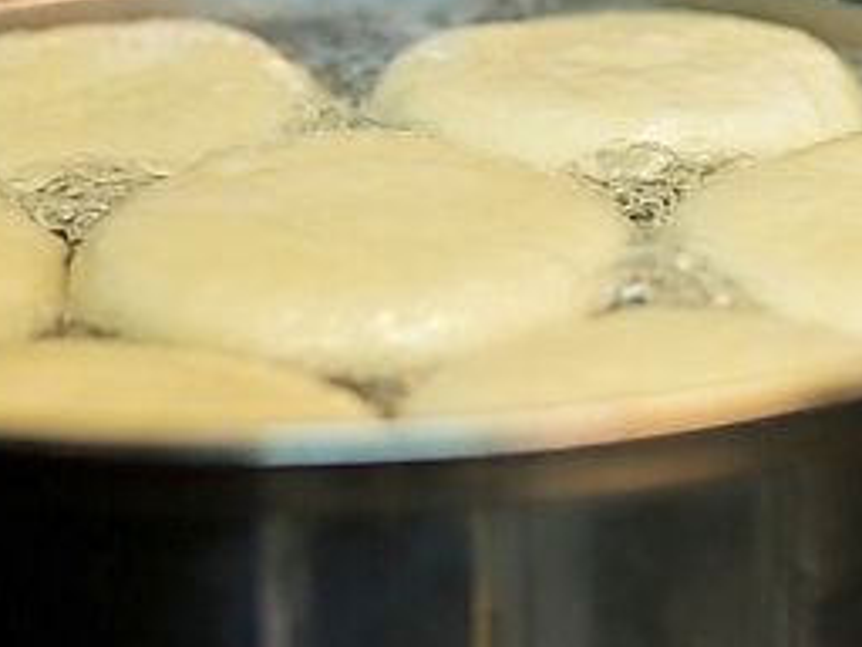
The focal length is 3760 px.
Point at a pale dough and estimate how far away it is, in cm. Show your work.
Location: (348, 254)
Opposite edges: (72, 274), (624, 240)
Size in pixels = sqrt((624 - 72)**2 + (274 - 240)**2) = 553 px
Physical size ~ 10.6 cm
Depth = focal length * physical size / size in pixels = 3760 * 10.6 / 553 = 72.1 cm
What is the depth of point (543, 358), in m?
0.685
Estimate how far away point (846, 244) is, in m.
0.722
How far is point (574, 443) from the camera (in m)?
0.594
